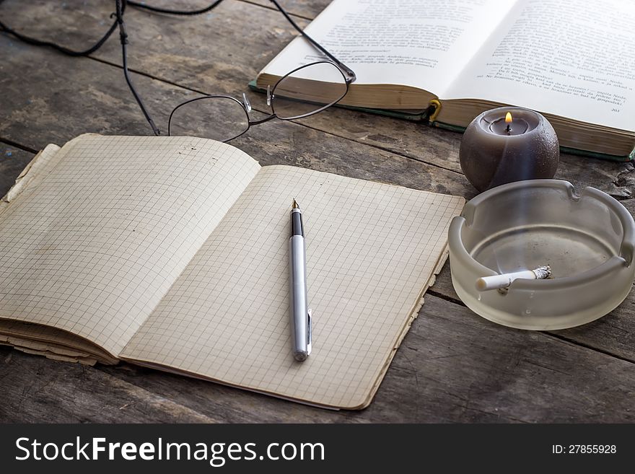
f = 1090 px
| the book page at (341, 287) width | 14.9 centimetres |
| the eyeglasses at (278, 99) span | 13.9 centimetres |
| object length the book page at (341, 287) | 22.4 centimetres |
| the book page at (341, 287) or the eyeglasses at (278, 99) farther away | the eyeglasses |
| longest extent of the eyeglass lens at (210, 119) | 6.0 centimetres |
| the eyeglass lens at (210, 119) z distance from camera | 83.3 centimetres |
| direct distance the eyeglasses at (278, 99)–the eyeglass lens at (210, 119) | 5.5 centimetres |
